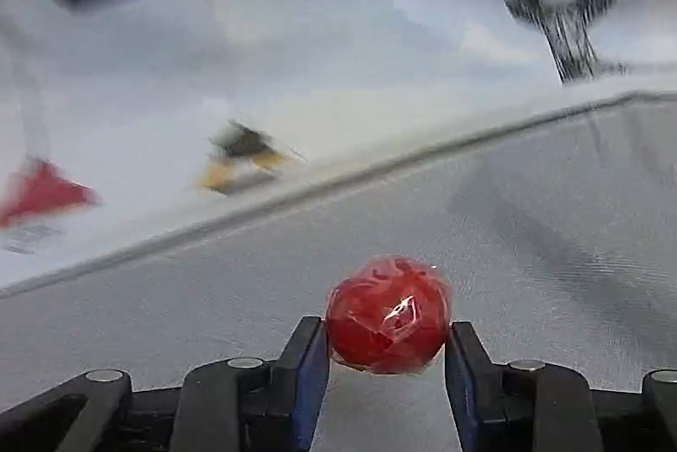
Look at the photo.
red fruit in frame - 1
